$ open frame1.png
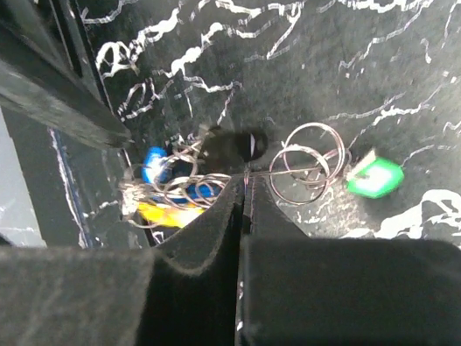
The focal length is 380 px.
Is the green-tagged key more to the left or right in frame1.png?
right

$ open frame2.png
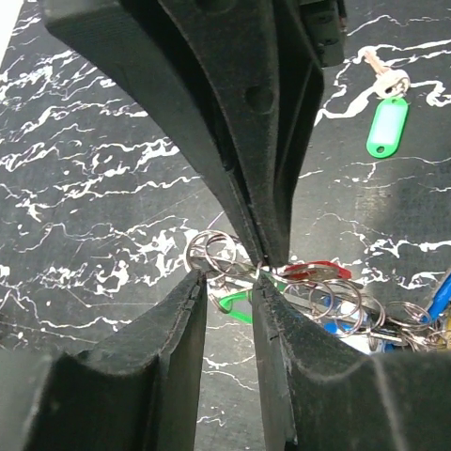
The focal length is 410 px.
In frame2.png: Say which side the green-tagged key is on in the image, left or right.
right

